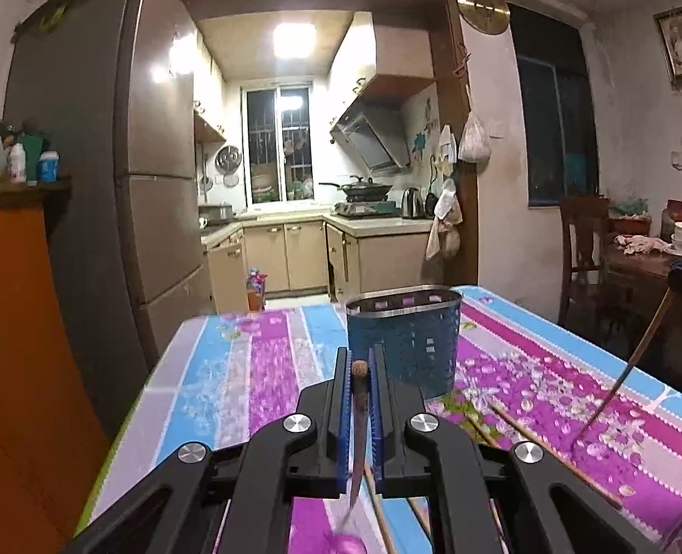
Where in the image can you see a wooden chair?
(582, 249)

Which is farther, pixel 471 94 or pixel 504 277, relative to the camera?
pixel 504 277

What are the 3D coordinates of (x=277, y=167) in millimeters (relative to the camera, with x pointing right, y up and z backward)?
(-713, 1207, -3636)

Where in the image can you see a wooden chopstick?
(358, 435)

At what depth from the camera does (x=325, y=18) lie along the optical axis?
2.023 m

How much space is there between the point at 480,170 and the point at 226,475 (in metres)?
1.781

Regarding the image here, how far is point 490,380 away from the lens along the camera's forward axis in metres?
0.459

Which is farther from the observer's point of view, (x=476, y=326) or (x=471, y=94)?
(x=471, y=94)

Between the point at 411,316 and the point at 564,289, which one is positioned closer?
the point at 411,316

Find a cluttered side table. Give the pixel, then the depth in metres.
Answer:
(640, 262), 0.924 metres

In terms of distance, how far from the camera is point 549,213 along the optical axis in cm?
172.9

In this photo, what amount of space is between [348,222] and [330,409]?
217.8 centimetres

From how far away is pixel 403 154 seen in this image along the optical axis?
2.383 meters

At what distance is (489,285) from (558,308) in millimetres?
654

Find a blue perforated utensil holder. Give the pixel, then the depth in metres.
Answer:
[402, 332], 0.392 metres

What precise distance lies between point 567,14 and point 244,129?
3.300 meters

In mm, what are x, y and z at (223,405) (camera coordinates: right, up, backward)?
(-169, -185, -448)

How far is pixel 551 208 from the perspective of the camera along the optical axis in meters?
1.727

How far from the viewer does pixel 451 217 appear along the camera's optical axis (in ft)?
5.523

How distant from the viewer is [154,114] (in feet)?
2.789

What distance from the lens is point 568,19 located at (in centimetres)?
150.1
